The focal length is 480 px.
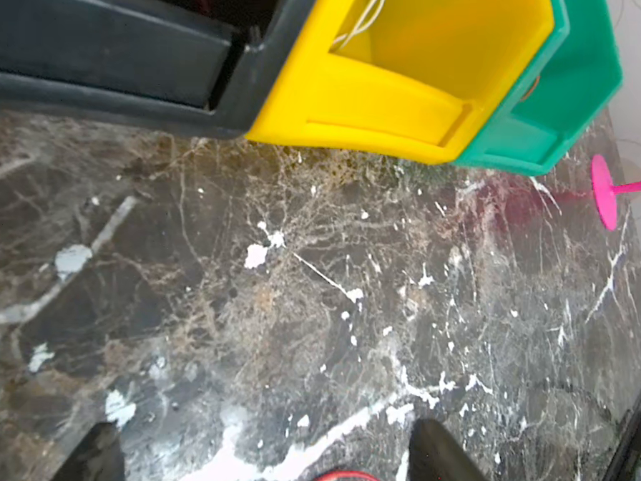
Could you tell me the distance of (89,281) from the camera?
12.4 cm

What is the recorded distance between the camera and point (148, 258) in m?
0.137

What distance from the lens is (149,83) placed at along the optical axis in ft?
0.337

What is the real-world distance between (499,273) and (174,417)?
0.237 metres

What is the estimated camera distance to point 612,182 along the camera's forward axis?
563 millimetres

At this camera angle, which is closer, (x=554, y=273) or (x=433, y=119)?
(x=433, y=119)

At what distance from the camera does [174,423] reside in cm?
14.0

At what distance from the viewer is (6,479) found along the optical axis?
10.7 cm

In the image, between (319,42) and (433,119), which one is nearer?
(319,42)

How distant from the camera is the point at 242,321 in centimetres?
16.2

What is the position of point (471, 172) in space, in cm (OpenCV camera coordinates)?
(9.1, -4.1, 30.8)

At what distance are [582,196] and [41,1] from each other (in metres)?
0.497

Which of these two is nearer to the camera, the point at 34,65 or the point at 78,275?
the point at 34,65

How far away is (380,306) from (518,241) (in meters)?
0.169

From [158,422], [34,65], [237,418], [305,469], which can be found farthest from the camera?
[305,469]

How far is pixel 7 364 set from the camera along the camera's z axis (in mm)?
108

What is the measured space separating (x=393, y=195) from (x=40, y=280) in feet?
0.540

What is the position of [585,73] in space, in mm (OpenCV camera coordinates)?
(150, -91, 286)

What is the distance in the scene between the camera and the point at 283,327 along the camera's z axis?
6.92 inches

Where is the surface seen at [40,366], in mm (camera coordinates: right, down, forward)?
(-68, 28, 114)

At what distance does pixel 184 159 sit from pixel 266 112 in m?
0.037

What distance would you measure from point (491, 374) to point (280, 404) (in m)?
0.165

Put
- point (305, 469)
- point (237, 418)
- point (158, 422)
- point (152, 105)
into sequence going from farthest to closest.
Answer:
point (305, 469) → point (237, 418) → point (158, 422) → point (152, 105)
